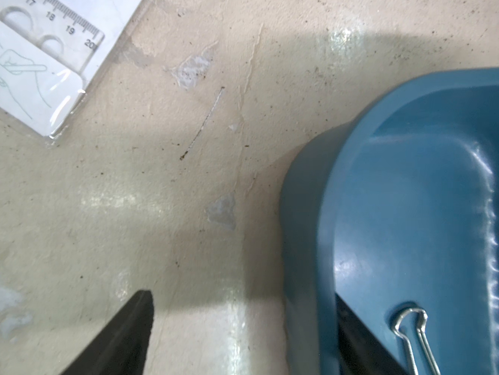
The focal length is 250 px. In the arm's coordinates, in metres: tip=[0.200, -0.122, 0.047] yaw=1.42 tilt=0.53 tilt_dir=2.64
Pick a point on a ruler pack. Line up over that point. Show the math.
Ruler pack: at (18, 14)
Going straight down, the gripper lands at: (229, 269)
Offset right in the image ≈ -0.089 m
Offset up in the image ≈ 0.109 m
Image right, in the arm's axes = (cos(yaw), sin(yaw)) = (cos(1.42), sin(1.42)) = (0.150, 0.989)
Image up, in the arm's axes = (-sin(yaw), cos(yaw)) = (-0.989, 0.150)
Move = offset right × image right + offset up × image up = -0.089 × (0.150, 0.989) + 0.109 × (-0.989, 0.150) = (-0.121, -0.072) m
New position = tip + move = (0.200, -0.122) + (-0.121, -0.072) = (0.079, -0.194) m
Length of the move = √((-0.121)² + (-0.072)²) = 0.141 m
Lined up before moving (within 0.02 m)? 0.141 ≥ 0.02, so no
